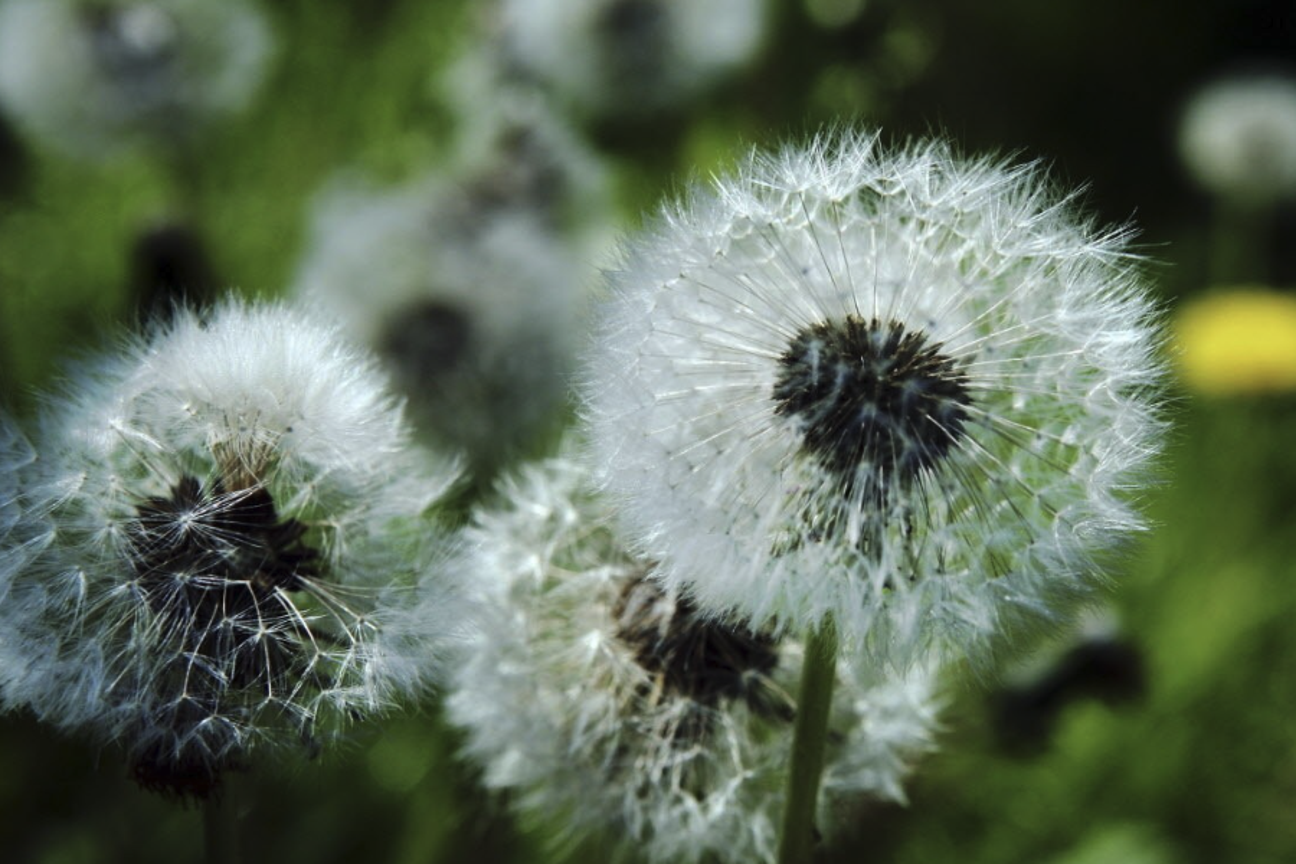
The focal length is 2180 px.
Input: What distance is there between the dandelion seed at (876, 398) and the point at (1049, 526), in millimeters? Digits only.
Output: 17
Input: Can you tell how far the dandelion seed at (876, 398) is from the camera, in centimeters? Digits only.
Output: 16.9
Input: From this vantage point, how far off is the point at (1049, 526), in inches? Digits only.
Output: 6.6
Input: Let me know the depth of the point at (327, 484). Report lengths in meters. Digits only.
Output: 0.178
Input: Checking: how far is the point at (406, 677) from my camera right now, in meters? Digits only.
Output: 0.168
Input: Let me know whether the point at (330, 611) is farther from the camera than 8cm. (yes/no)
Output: yes
